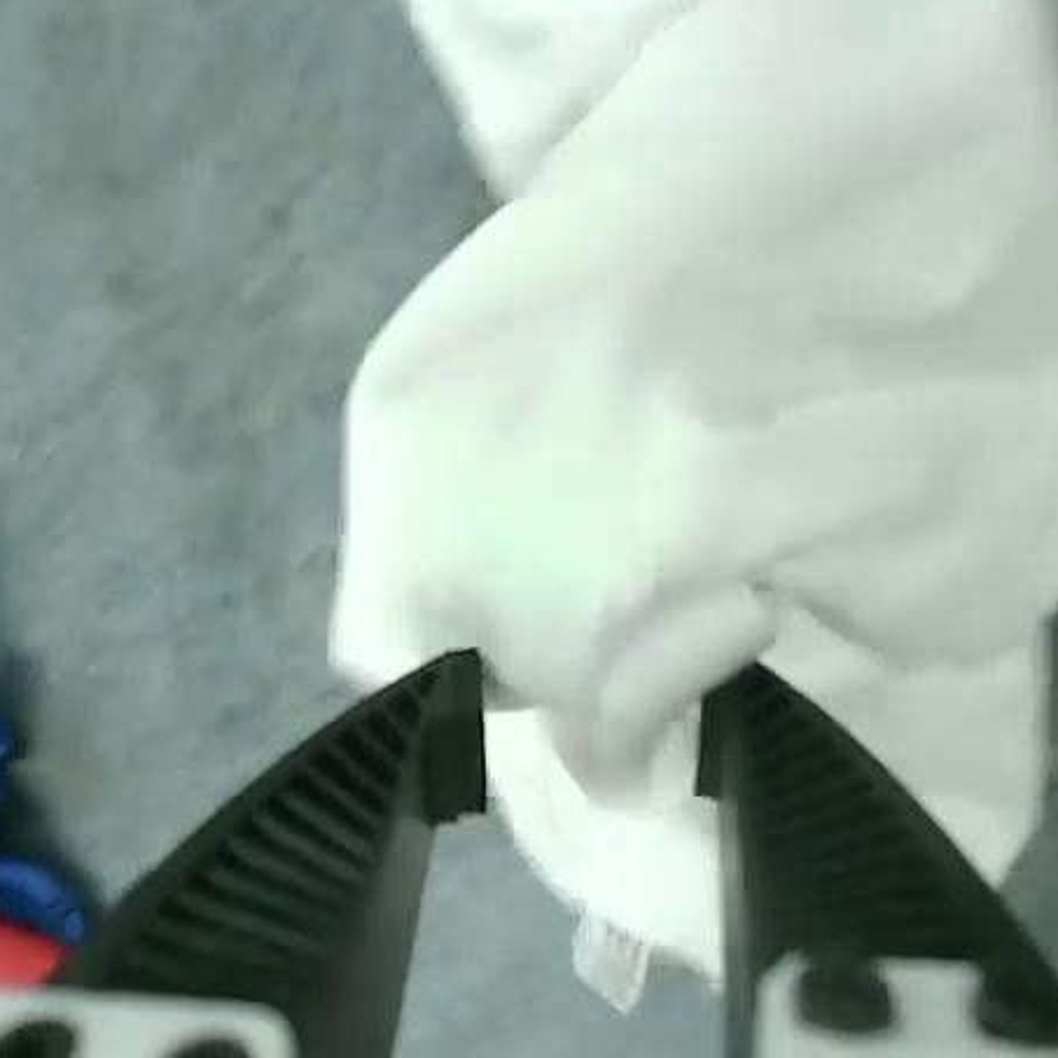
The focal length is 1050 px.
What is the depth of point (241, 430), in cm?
21.7
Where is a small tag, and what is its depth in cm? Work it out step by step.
Pixel: (610, 958)
Edge pixels: (575, 946), (643, 983)
Span in pixels = sqrt((643 - 575)^2 + (983 - 946)^2) = 77 px
Actual span: about 1.6 cm
Depth = focal length * actual span / span in pixels = 1050 * 1.6 / 77 = 21.8 cm
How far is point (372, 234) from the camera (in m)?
0.210
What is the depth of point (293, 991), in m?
0.080
